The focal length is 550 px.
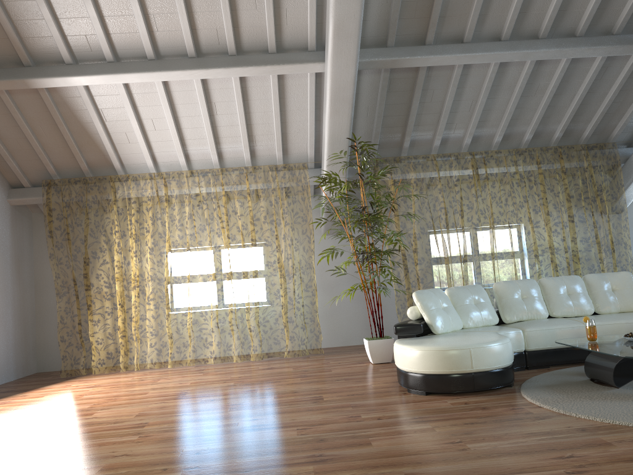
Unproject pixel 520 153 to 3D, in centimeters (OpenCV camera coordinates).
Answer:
(450, -186, 1211)

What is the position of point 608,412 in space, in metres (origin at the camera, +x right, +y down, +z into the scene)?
(1.72, 1.03, 3.22)

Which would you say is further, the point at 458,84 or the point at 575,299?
the point at 458,84

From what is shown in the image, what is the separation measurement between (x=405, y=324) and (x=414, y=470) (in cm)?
220

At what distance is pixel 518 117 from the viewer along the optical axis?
722 centimetres

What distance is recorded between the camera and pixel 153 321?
15154 mm

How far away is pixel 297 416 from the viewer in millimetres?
3816

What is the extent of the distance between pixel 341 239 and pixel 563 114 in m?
3.43

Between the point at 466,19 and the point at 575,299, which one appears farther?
the point at 466,19

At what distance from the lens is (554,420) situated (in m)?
3.20

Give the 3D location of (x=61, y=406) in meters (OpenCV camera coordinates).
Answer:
(-2.31, 1.52, 4.96)

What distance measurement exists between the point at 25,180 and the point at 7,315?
5.82 feet

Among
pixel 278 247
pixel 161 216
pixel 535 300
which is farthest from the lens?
pixel 278 247

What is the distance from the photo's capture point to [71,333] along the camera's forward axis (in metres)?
15.9

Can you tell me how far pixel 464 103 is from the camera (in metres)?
6.91

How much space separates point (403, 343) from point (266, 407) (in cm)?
120

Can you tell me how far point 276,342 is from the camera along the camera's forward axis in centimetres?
1397

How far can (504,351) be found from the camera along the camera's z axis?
415 centimetres

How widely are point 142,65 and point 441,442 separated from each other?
15.6 feet

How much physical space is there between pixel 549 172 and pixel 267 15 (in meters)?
9.25

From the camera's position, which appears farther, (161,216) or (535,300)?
(161,216)

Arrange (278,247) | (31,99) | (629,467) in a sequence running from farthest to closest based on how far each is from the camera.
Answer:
(278,247), (31,99), (629,467)

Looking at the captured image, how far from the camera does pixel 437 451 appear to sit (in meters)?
2.80
